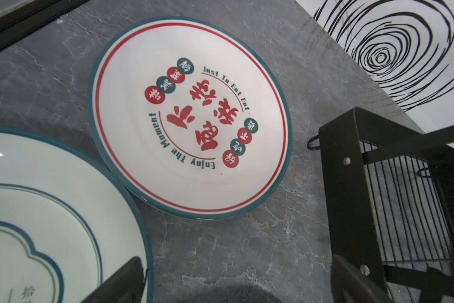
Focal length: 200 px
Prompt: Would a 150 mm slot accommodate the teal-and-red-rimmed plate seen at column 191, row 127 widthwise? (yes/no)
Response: no

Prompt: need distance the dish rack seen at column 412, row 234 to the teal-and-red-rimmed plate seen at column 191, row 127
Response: about 377 mm

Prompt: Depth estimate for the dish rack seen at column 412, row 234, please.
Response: about 320 mm

